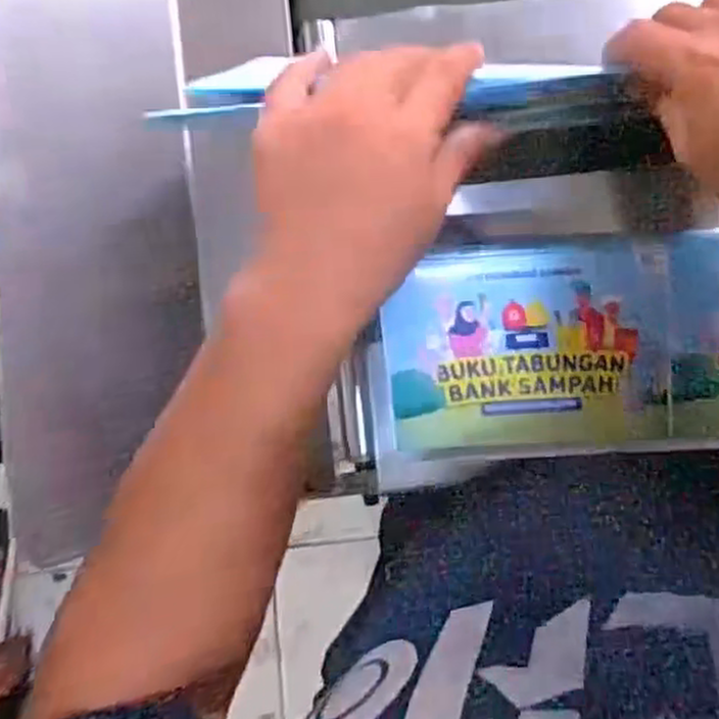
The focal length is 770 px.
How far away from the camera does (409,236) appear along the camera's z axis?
0.335 m

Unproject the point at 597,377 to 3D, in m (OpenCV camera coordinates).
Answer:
(0.131, 0.009, 0.406)

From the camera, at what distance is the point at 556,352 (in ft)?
1.329

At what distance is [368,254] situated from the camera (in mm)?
332

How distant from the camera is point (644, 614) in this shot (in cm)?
28.3

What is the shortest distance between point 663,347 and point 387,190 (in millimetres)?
180

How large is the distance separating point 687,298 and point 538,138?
0.122 meters

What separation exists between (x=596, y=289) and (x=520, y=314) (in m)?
0.043

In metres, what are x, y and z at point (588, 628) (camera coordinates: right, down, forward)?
(0.085, 0.095, 0.282)

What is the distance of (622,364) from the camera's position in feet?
1.317

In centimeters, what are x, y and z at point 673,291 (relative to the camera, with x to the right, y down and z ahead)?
(16.8, -3.5, 38.4)

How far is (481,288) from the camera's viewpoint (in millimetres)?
400

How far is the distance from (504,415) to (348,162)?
0.562ft

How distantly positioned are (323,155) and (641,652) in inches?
8.93

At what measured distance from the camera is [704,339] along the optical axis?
15.26 inches

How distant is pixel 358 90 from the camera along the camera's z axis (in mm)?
335

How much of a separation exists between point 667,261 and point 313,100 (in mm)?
198

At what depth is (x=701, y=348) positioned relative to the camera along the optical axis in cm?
39.0
